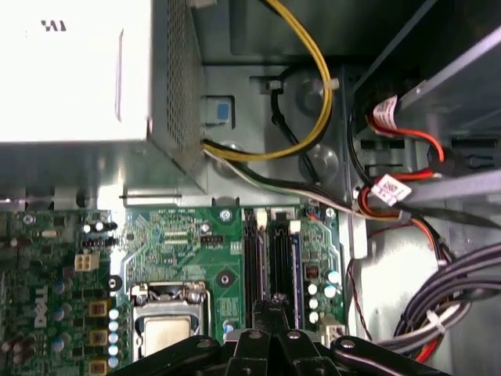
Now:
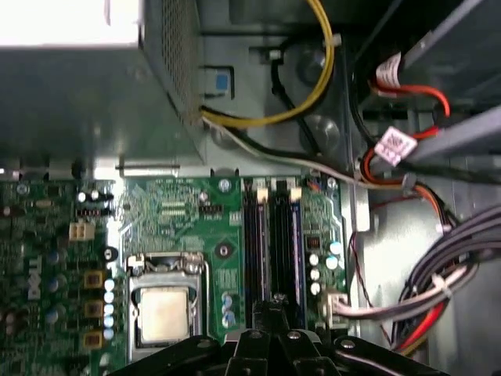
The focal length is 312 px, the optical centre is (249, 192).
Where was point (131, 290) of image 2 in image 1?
[135, 319]
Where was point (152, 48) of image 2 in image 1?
[158, 133]
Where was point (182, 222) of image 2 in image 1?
[184, 252]
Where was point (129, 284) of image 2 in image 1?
[133, 313]
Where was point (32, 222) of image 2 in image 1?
[38, 252]
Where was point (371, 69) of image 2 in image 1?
[368, 107]
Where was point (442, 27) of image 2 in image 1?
[436, 79]
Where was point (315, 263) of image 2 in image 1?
[314, 292]
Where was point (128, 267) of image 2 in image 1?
[132, 296]
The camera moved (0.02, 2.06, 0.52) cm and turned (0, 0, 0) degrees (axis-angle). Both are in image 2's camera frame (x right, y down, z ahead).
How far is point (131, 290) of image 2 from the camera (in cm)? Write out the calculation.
In image 1: (135, 319)
Lens distortion: small
Corrected for the turn = (135, 319) rotated by (0, 0, 0) degrees = (135, 319)
Disparity in y = 319 - 290 = 29 px
Pixels from centre = 319 - 192 = 127 px
Depth = (focal length * move down - pixels from centre * move ahead) / disparity = (312 * 2.06 - 127 * 0.52) / 29 = (642.72 - 66.04) / 29 = 576.68 / 29 = 19.9 cm
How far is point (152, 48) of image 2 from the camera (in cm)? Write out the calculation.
In image 1: (158, 133)
Lens distortion: small
Corrected for the turn = (158, 133) rotated by (0, 0, 0) degrees = (158, 133)
Disparity in y = 133 - 48 = 85 px
Pixels from centre = 133 - 192 = -59 px
Depth = (focal length * move down - pixels from centre * move ahead) / disparity = (312 * 2.06 - (-59) * 0.52) / 85 = (642.72 - (-30.68)) / 85 = 673.4 / 85 = 7.9 cm
